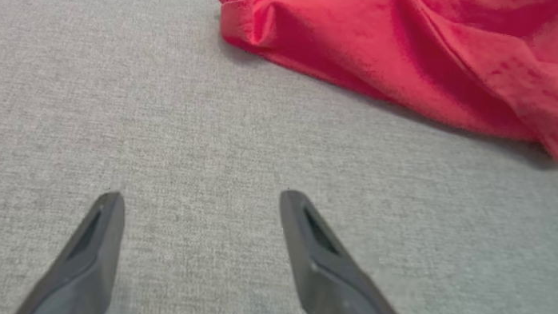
1. Give the range difference of point (367,13) relative to point (5,269). I need it in cm.
10.3
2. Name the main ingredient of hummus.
Chickpeas
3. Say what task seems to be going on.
Possibly handling or folding a cloth
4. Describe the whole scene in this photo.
A piece of bright red cloth lies loosely folded across the top right of a plain grey, fabric-like surface. Two dark grey gripper fingers reach in from the bottom edge, with nothing held between them.
5. Point (505,31) is how far from the camera? I need it in cm.
23.5
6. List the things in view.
A red cloth, a grey surface and two dark gripper fingers.
7. i need the depth for the garment at pixel (460,45)
I need it in cm.
21.3
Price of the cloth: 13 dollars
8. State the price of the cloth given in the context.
13 dollars
